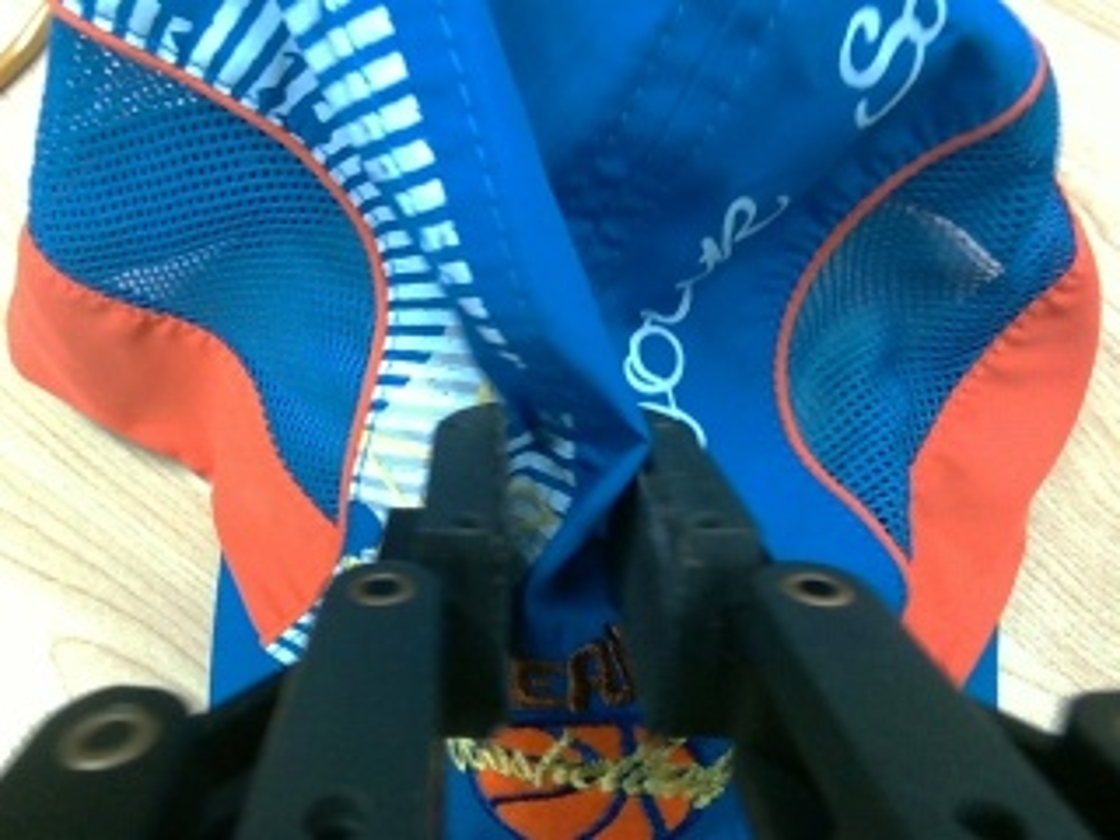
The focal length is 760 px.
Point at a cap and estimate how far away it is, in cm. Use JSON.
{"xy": [593, 211], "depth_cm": 10.7}
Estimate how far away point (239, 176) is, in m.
0.109
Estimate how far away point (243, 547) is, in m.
0.147
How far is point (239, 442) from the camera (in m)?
0.143
